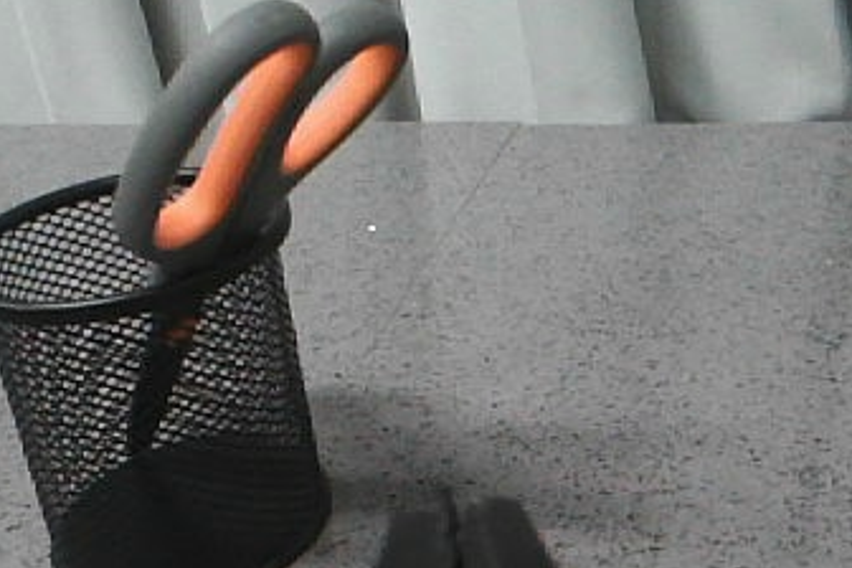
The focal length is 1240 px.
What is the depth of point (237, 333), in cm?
31.8
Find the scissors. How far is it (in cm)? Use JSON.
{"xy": [267, 54], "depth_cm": 25.4}
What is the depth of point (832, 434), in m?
0.38
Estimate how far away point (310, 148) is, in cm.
30.4
